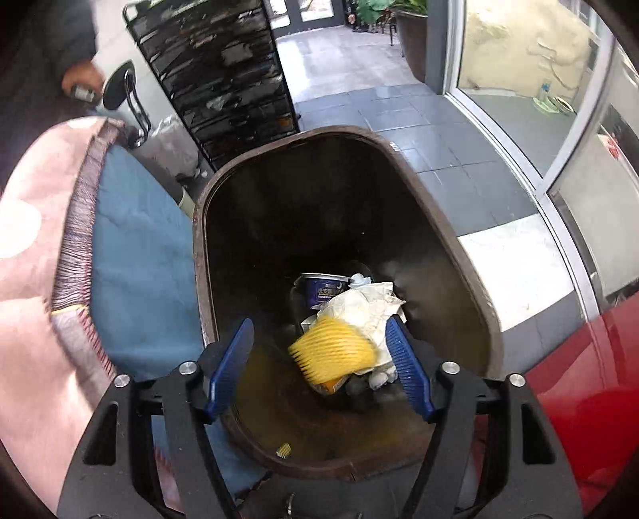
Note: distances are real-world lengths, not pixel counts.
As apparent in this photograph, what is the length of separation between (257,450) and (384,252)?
0.279 meters

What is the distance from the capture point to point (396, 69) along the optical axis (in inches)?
57.52

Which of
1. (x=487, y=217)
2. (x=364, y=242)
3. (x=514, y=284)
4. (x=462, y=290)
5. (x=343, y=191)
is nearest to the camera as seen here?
(x=462, y=290)

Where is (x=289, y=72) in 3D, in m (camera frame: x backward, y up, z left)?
(-1.686, 1.650, 0.272)

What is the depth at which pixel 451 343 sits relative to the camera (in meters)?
0.198

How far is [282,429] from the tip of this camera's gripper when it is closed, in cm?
12.8

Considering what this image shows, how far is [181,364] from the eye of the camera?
7.1cm

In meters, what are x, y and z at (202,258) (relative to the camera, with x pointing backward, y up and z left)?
(-0.193, 0.001, 0.101)

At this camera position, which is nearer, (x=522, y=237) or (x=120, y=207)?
(x=120, y=207)

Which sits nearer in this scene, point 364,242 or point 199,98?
point 364,242

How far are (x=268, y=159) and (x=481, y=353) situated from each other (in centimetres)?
26.8

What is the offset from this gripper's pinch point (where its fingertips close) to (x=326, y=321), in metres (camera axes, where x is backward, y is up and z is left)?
(-0.213, -0.052, -0.008)

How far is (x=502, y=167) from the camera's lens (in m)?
0.791

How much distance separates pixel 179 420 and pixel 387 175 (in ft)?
0.808

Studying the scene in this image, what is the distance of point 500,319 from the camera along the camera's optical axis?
57.9 centimetres

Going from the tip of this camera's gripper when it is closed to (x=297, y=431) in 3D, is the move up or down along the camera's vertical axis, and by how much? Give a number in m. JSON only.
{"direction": "down", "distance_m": 0.125}

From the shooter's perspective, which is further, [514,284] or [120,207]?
[514,284]

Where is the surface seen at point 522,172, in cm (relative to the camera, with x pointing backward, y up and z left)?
(-73.7, 37.6, -86.6)

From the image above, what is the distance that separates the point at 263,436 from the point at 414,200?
0.229 m

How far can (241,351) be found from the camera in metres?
0.093

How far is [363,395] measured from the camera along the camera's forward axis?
327 millimetres

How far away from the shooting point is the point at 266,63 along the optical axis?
0.497 metres

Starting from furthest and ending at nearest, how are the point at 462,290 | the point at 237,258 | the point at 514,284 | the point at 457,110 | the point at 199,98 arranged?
the point at 457,110
the point at 514,284
the point at 199,98
the point at 237,258
the point at 462,290

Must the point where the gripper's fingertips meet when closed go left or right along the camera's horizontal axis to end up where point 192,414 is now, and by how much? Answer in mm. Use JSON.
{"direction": "left", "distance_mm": 37}

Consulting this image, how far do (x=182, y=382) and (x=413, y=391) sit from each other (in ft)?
0.254

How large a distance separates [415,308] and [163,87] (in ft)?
2.605

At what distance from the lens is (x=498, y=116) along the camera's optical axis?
82.3 centimetres
